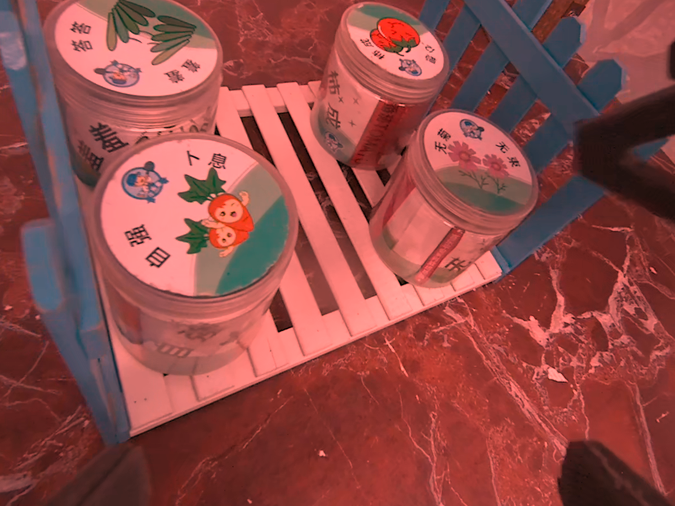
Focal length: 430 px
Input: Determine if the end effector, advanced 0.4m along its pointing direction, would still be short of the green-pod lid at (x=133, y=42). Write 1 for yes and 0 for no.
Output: 0
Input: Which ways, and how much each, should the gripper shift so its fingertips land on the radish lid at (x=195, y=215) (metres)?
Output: 0.066m to the left, 0.006m up, 0.102m forward
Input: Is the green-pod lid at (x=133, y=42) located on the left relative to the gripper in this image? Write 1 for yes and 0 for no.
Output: 1
